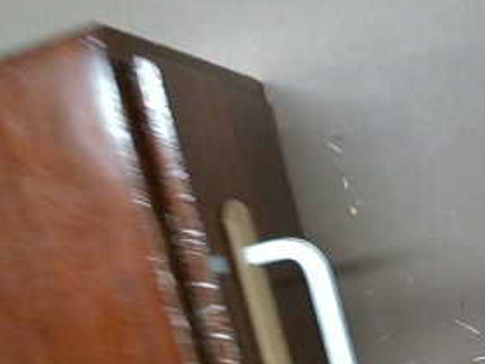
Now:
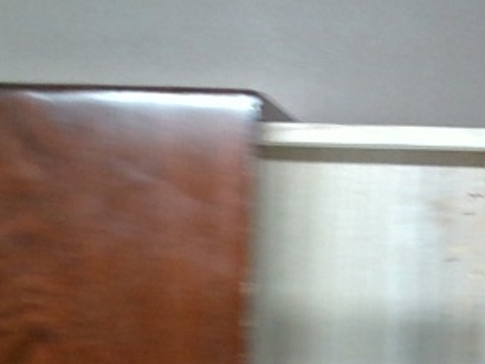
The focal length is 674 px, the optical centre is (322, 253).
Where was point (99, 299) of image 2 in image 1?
[2, 341]
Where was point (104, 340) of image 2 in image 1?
out of view
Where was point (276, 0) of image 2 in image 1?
out of view
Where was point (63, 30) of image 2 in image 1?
out of view
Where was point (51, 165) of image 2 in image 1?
out of view
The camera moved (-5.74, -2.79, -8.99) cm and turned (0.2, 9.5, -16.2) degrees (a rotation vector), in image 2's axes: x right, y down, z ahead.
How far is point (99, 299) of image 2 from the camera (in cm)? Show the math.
Match in image 1: (2, 341)
Lens distortion: small
Corrected for the turn = (2, 341) rotated by (-0.2, -9.5, 16.2) degrees = (-161, 233)
Disparity in x = -161 - 99 = -260 px
Pixels from centre = -161 - 322 = -483 px
Depth = (focal length * move right - pixels from centre * move ahead) / disparity = (674 * (-5.74) - (-483) * (-8.99)) / (-260) = (-3868.76 - 4342.17) / (-260) = -8210.93 / (-260) = 31.6 cm
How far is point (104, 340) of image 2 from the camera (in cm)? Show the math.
Match in image 1: out of view, so can't triangulate
Estimated depth ≈ 31.7 cm
